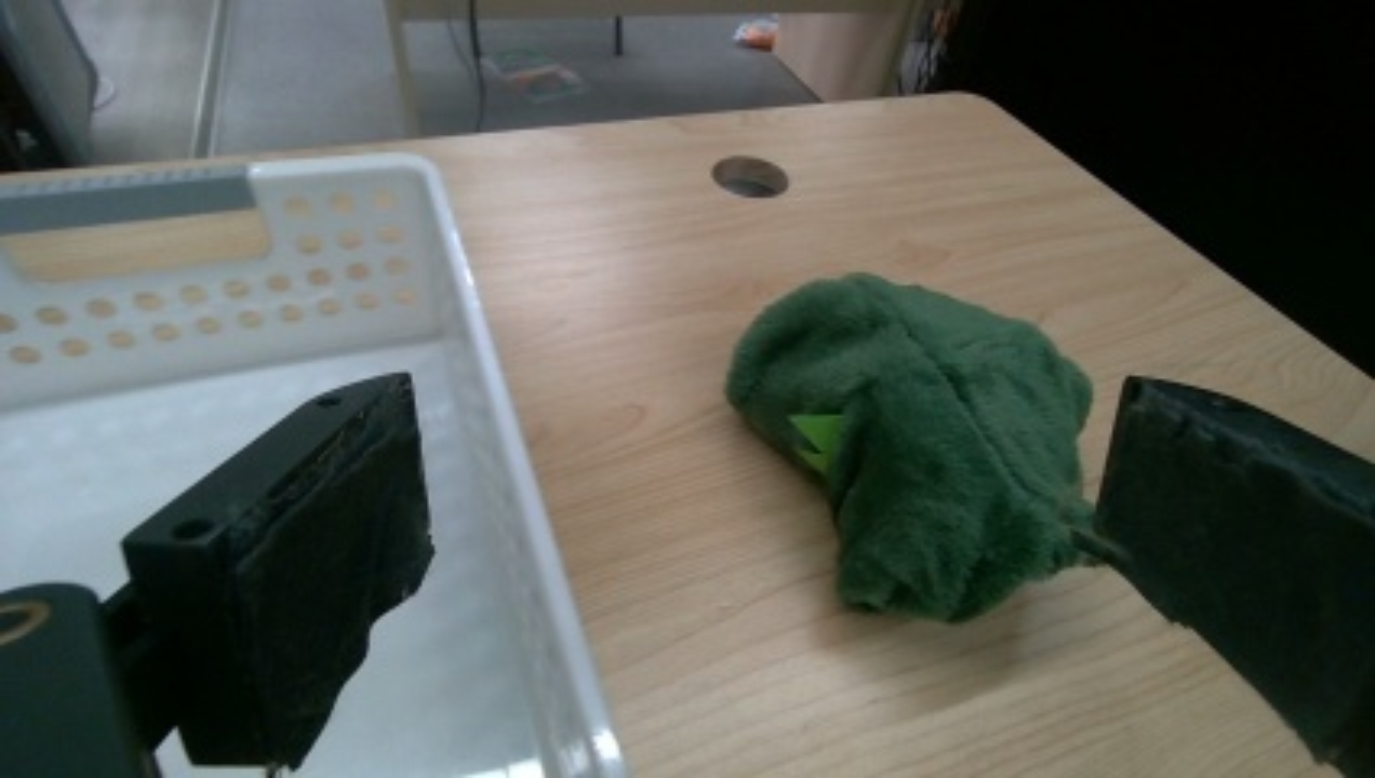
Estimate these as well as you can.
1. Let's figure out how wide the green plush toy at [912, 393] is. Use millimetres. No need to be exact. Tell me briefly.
Probably around 97mm.
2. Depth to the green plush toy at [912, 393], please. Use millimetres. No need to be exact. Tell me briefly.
Estimated at 234mm.
